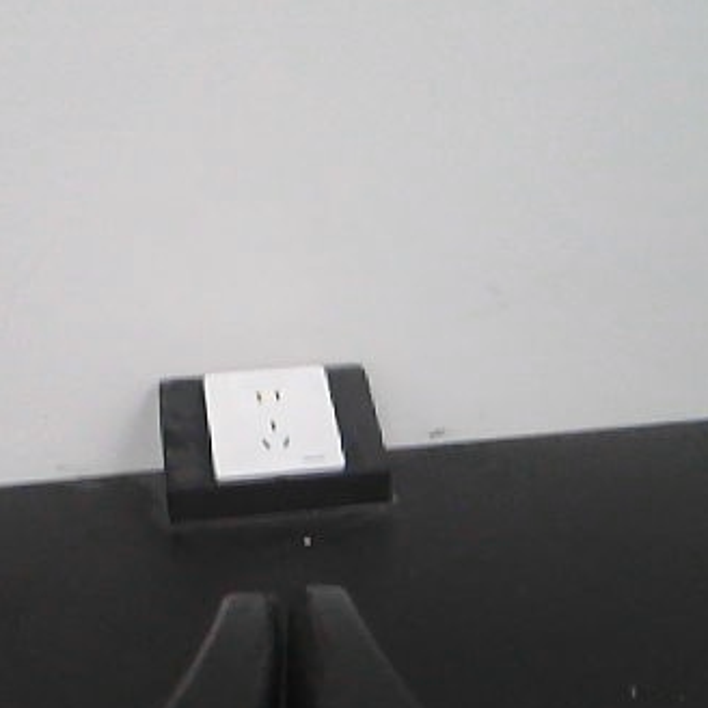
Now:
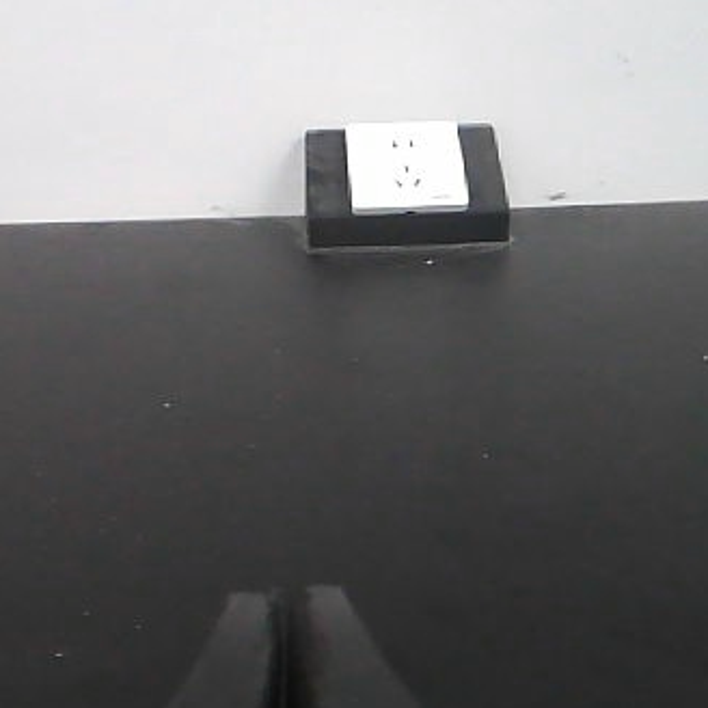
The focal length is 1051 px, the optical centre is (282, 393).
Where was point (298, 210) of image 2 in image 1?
[157, 466]
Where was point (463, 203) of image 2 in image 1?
[338, 465]
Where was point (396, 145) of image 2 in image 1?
[260, 398]
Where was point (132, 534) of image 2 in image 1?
out of view
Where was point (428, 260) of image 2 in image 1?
[305, 536]
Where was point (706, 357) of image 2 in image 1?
[632, 682]
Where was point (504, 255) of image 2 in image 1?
[388, 523]
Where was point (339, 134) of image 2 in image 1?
[197, 385]
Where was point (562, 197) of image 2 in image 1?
[441, 433]
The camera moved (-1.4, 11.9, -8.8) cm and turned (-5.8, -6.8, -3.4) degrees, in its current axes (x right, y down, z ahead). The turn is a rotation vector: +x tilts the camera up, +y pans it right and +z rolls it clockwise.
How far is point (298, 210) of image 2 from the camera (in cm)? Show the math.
In image 1: (157, 466)
Lens distortion: small
Without the rotation = (157, 466) rotated by (5.8, 6.8, 3.4) degrees = (282, 355)
Shift in y = 355 - 210 = 145 px
Pixels from centre = 355 - 393 = -38 px
Depth = (focal length * move down - pixels from centre * move ahead) / shift = (1051 * 11.9 - (-38) * (-8.8)) / 145 = (12506.9 - 334.4) / 145 = 12172.5 / 145 = 83.9 cm
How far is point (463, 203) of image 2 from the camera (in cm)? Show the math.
In image 1: (338, 465)
Lens distortion: small
Without the rotation = (338, 465) rotated by (5.8, 6.8, 3.4) degrees = (463, 366)
Shift in y = 366 - 203 = 163 px
Pixels from centre = 366 - 393 = -27 px
Depth = (focal length * move down - pixels from centre * move ahead) / shift = (1051 * 11.9 - (-27) * (-8.8)) / 163 = (12506.9 - 237.6) / 163 = 12269.3 / 163 = 75.3 cm
